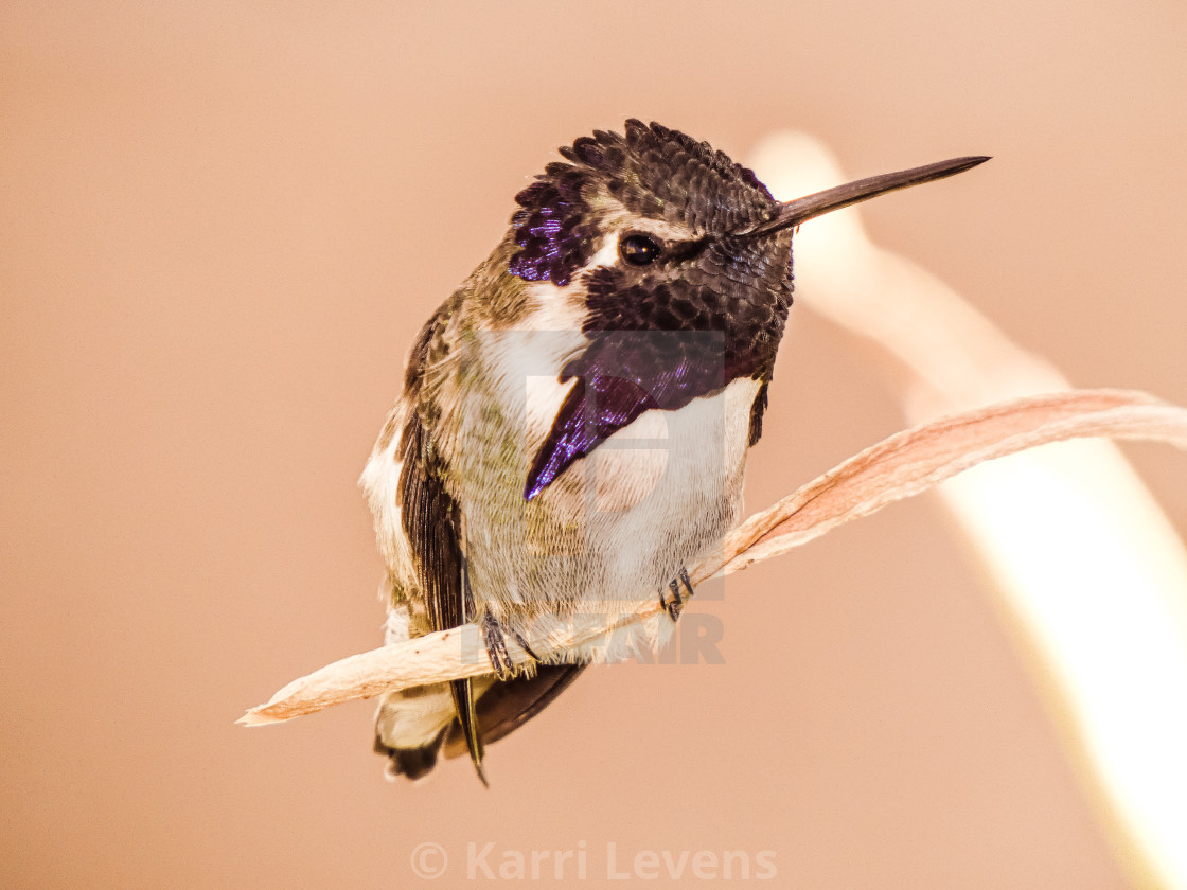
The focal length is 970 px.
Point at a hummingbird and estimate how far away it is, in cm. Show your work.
Position in the image: (580, 417)
Opposite edges: (389, 773), (727, 157)
Apparent size = sqrt((727 - 389)^2 + (773 - 157)^2) = 703 px
Real size: about 5.0 cm
Distance from the camera = focal length * real size / apparent size = 970 * 5.0 / 703 = 6.9 cm
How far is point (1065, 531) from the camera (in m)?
0.075
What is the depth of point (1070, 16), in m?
0.072
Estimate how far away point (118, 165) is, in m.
0.078
